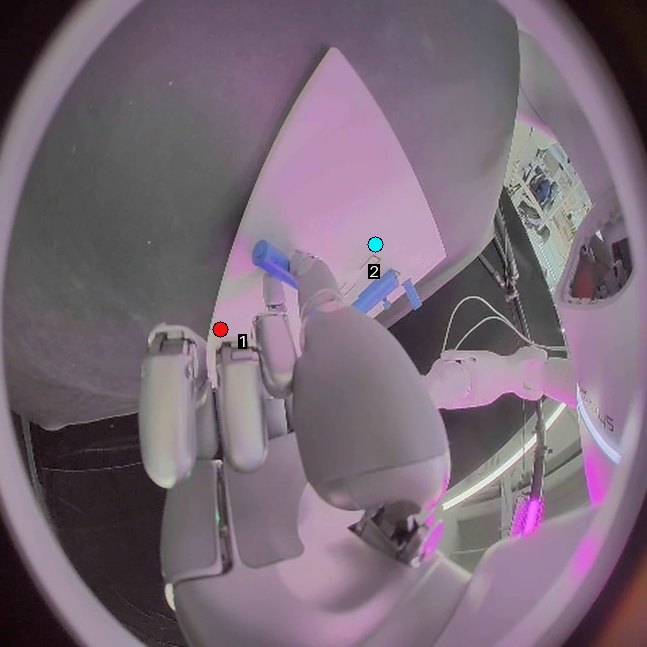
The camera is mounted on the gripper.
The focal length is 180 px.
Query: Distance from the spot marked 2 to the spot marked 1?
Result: ~0.164 meters
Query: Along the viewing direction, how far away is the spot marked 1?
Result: ~0.162 meters
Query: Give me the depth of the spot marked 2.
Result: ~0.167 meters
